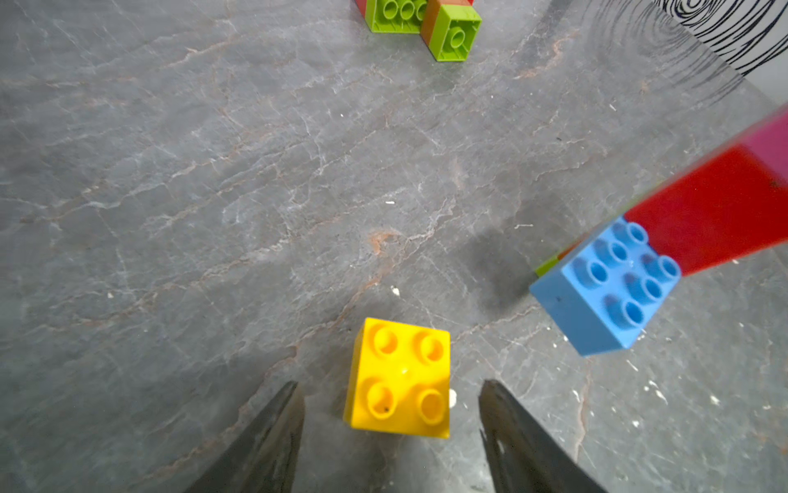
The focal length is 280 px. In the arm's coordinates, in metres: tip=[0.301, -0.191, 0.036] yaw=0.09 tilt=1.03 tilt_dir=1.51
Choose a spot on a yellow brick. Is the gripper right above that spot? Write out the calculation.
Yellow brick: pixel (401, 380)
Spot straight below the gripper: (391, 404)
Gap right in the image ≈ 0.001 m
Gap up in the image ≈ 0.006 m
Image right, in the arm's axes = (cos(yaw), sin(yaw)) = (cos(0.09), sin(0.09)) = (0.996, 0.090)
Image up, in the arm's axes = (-sin(yaw), cos(yaw)) = (-0.090, 0.996)
Move = gap right × image right + gap up × image up = 0.001 × (0.996, 0.090) + 0.006 × (-0.090, 0.996) = (0.000, 0.006) m
Target = tip + move = (0.301, -0.191) + (0.000, 0.006) = (0.301, -0.185) m
Length of the move = √(0.000² + 0.006²) = 0.006 m
Lined up (within 0.02 m)? 0.006 < 0.02, so yes
